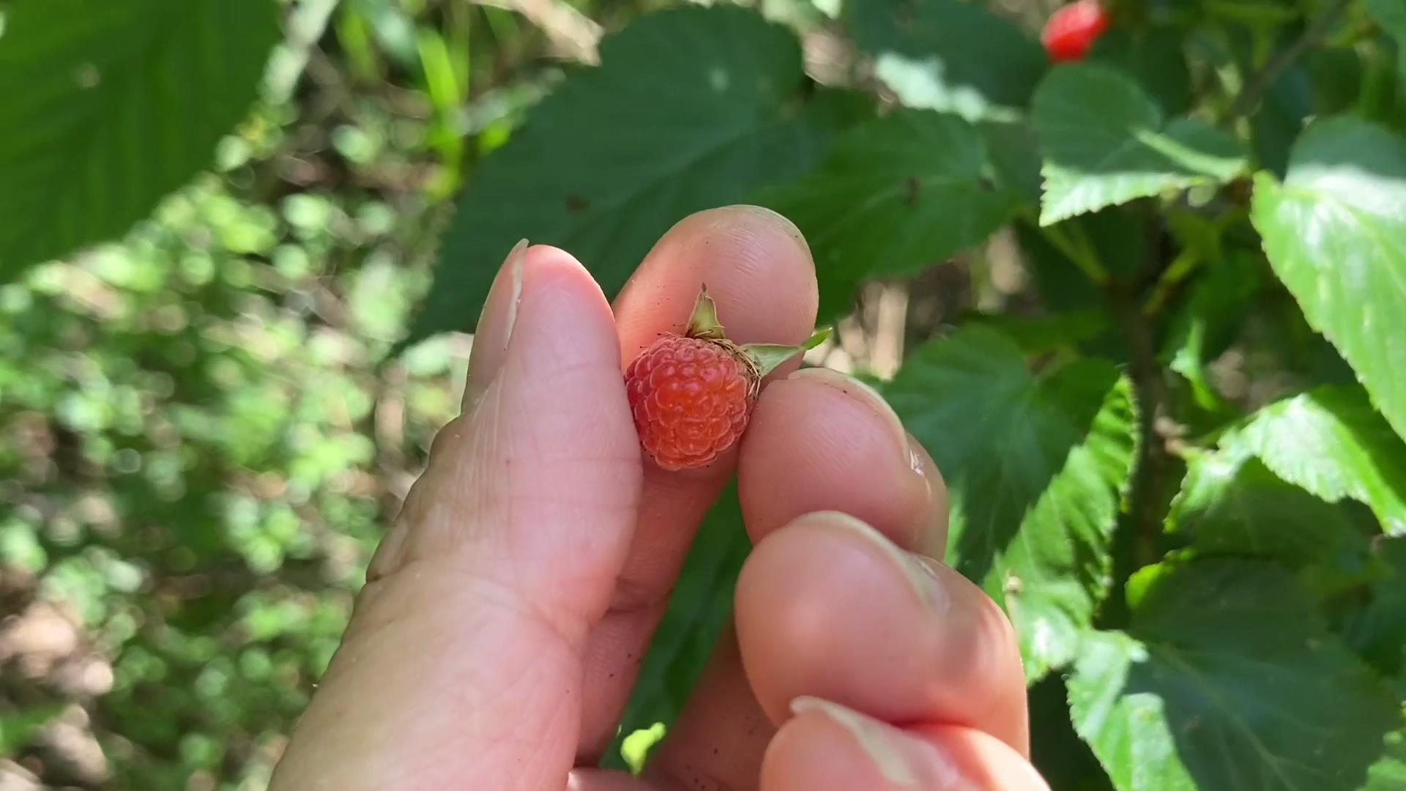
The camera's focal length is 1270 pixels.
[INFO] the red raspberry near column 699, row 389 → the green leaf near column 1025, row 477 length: 4.5 centimeters
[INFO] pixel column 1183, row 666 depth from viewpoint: 14.3 centimeters
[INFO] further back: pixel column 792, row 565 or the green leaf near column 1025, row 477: The green leaf near column 1025, row 477
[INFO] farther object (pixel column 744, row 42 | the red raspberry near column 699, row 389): Pixel column 744, row 42
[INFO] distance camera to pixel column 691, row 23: 18.7 centimeters
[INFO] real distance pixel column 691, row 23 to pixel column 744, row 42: 0.9 centimeters
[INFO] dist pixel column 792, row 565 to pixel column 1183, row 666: 5.5 centimeters
